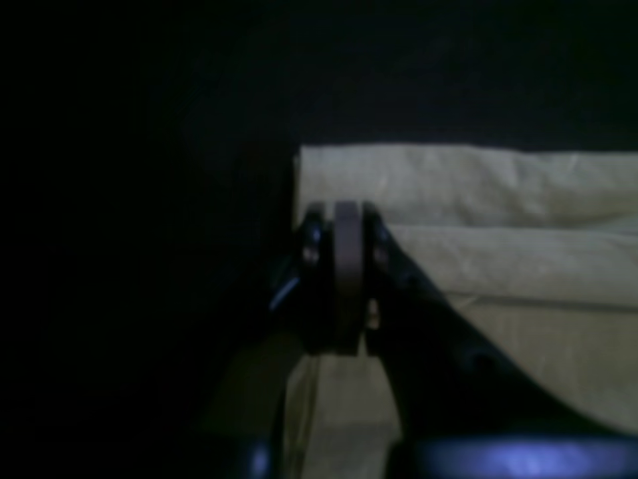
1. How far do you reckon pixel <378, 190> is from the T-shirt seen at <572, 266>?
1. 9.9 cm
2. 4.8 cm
1
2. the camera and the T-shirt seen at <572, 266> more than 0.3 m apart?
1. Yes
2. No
2
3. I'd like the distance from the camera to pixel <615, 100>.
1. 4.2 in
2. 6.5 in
2
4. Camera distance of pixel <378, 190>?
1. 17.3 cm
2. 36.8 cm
1
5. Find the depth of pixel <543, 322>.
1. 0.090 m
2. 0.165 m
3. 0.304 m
2
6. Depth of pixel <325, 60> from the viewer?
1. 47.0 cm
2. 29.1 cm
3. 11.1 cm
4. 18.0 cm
4
